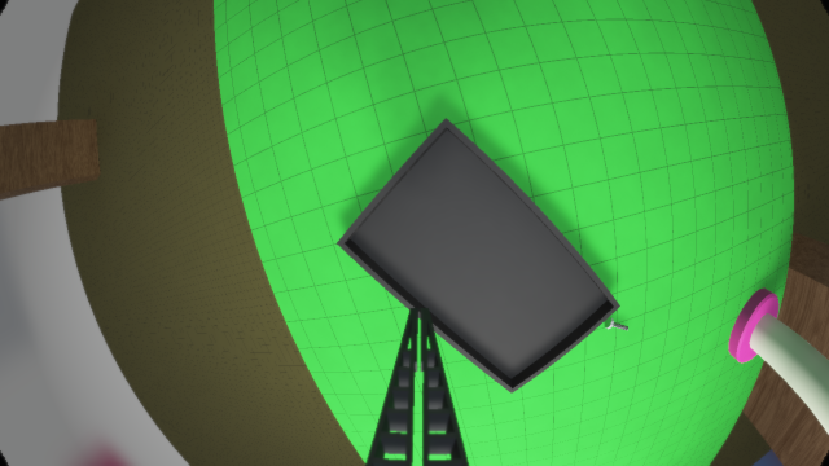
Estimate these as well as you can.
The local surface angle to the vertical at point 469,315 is 90 deg.
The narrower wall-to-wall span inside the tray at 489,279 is 10.2 cm.
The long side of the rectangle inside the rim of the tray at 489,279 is 17.4 cm.
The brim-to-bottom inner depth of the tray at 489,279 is 1.2 cm.
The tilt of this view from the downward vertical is 16 deg.
